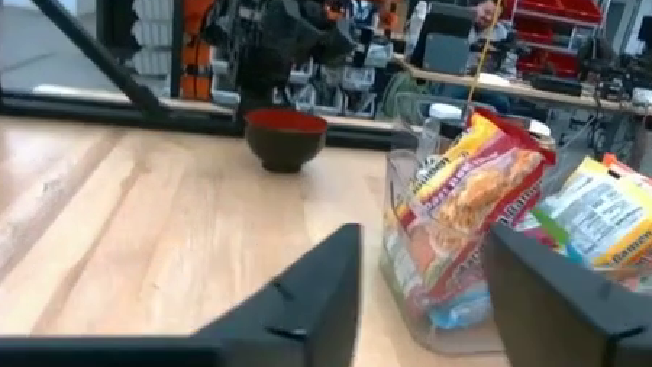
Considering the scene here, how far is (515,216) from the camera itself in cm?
33.0

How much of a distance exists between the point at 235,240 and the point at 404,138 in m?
0.334

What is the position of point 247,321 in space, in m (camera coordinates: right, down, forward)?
(-0.010, 0.018, 0.064)

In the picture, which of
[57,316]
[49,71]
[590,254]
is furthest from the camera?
[49,71]

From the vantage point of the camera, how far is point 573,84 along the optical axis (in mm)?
2429

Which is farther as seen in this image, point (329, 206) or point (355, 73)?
point (355, 73)

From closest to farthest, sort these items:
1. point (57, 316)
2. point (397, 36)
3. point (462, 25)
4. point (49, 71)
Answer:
point (57, 316), point (462, 25), point (397, 36), point (49, 71)

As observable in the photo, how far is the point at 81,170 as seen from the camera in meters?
0.568

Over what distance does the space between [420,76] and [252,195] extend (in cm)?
190.8

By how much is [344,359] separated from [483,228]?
0.888 feet

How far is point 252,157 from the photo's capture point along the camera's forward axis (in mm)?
682

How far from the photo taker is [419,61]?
2.375m

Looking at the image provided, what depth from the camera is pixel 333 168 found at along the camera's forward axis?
0.684 m

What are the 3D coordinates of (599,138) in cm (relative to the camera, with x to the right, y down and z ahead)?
(182.0, -29.6, 292.1)

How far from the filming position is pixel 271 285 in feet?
0.251

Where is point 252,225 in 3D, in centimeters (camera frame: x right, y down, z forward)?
(-7.4, 4.3, 50.0)

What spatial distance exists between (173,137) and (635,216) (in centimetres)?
60.8

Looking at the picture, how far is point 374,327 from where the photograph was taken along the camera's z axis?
0.374 m

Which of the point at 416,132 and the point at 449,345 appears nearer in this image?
the point at 449,345

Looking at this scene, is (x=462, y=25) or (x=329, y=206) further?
(x=462, y=25)

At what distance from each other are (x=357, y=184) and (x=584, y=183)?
297 millimetres

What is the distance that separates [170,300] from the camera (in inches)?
14.86

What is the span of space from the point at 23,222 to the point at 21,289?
107 millimetres
